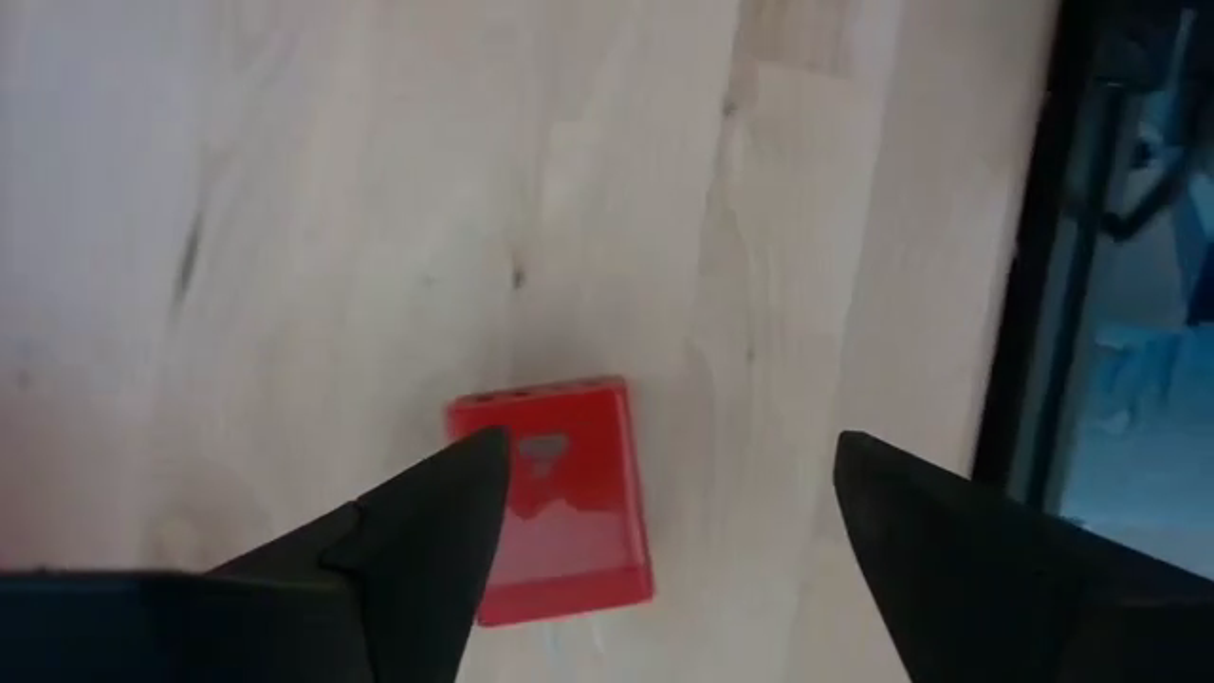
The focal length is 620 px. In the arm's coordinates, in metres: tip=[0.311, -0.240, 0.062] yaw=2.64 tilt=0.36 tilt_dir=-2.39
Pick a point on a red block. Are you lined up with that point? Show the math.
Red block: pixel (552, 498)
Where the gripper would land: (636, 425)
Gap right in the picture ~ -0.020 m
Gap up in the picture ~ -0.018 m
Picture right, in the arm's axes = (cos(yaw), sin(yaw)) = (cos(2.64), sin(2.64)) = (-0.877, 0.481)
Picture up, in the arm's axes = (-sin(yaw), cos(yaw)) = (-0.481, -0.877)
Move = gap right * picture right + gap up * picture up = -0.020 * (-0.877, 0.481) + (-0.018) * (-0.481, -0.877) = (0.026, 0.006) m
Goal = tip + move = (0.311, -0.240) + (0.026, 0.006) = (0.337, -0.234) m
Distance to move = sqrt(0.026**2 + 0.006**2) = 0.027 m
Lined up (within 0.02 m)? 0.027 >= 0.02, so no
